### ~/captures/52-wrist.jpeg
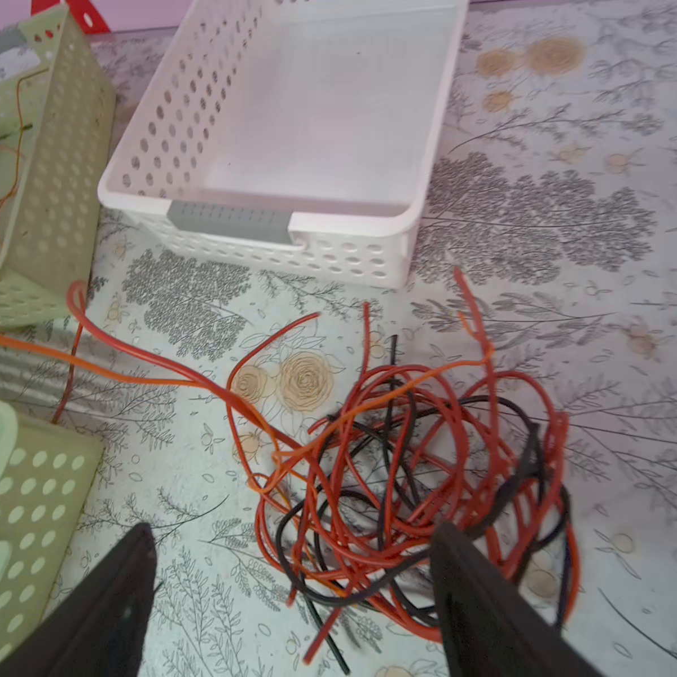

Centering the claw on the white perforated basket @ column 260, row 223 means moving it 1.4 cm to the left and 4.3 cm up.
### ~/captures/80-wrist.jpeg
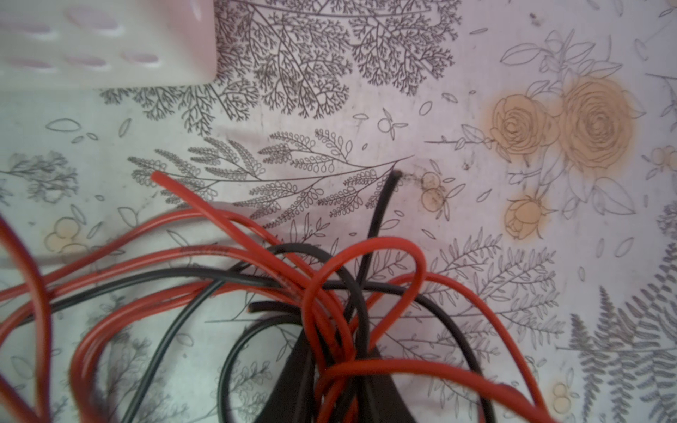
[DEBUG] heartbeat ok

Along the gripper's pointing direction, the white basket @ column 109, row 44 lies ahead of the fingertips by 1.5 cm.
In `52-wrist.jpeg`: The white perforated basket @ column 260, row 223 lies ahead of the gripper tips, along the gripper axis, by 14.6 cm.
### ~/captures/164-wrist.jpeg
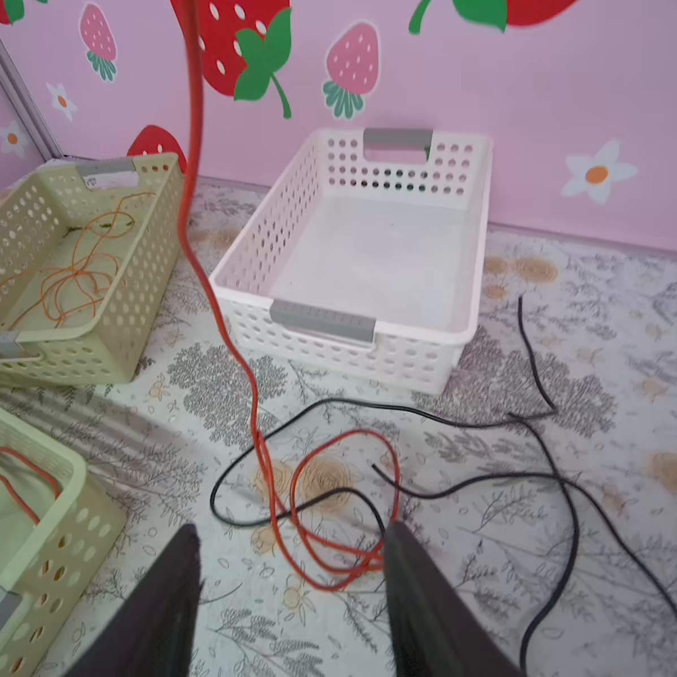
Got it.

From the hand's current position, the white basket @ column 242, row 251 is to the left.
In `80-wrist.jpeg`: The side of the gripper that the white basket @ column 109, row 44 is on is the left.
